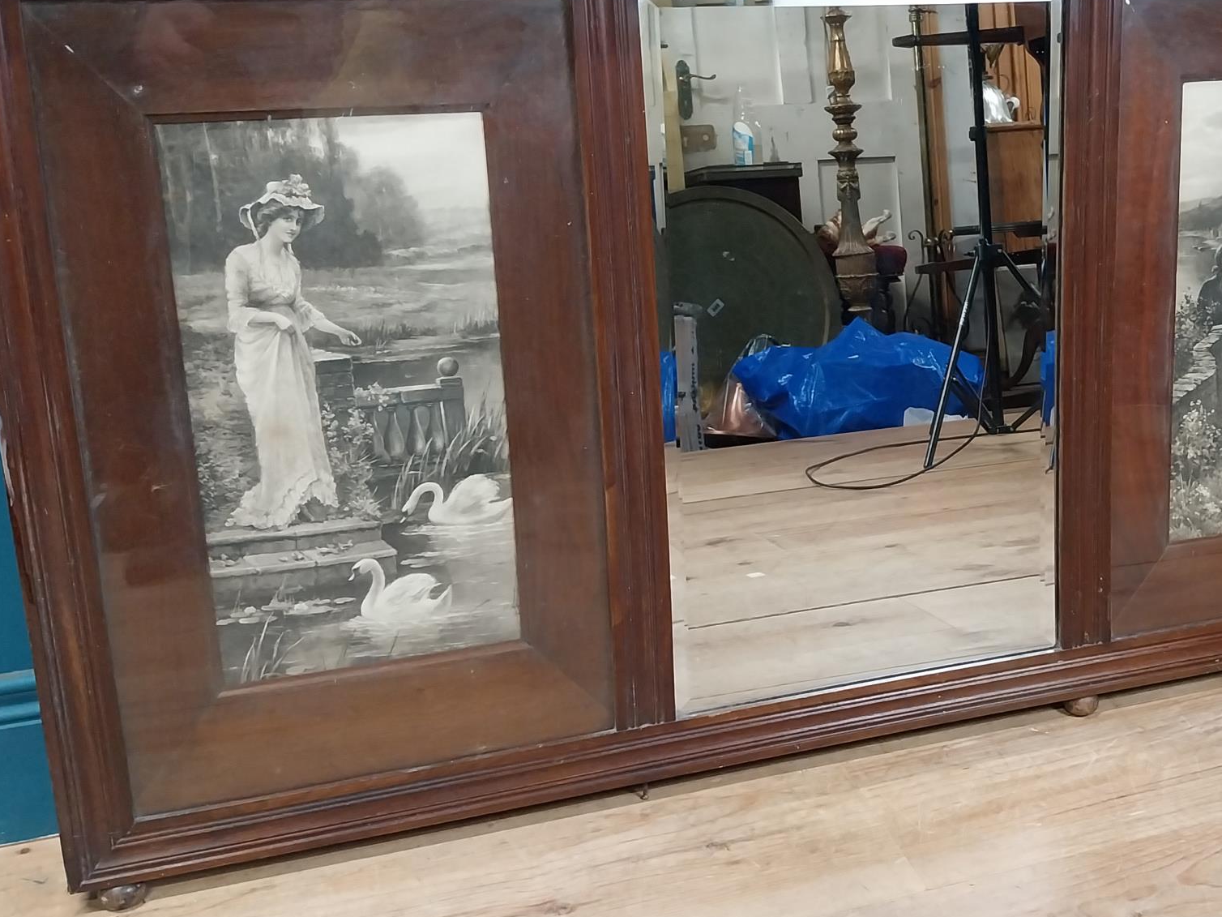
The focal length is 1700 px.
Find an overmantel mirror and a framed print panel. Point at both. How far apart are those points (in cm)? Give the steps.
Overmantel mirror: pixel (700, 263), depth ≈ 136.5 cm
Framed print panel: pixel (330, 379), depth ≈ 127.3 cm
Difference across the image ≈ 28.7 cm
Depth difference = 136.5 - 127.3 = 9.2 cm
Total distance = sqrt(difference across the image^2 + depth difference^2) = sqrt(28.7^2 + 9.2^2) = 30.1 cm
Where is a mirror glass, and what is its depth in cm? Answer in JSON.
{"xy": [854, 328], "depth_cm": 145.0}
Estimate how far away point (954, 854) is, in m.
1.286
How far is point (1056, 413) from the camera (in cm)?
145.7
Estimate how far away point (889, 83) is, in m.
1.382
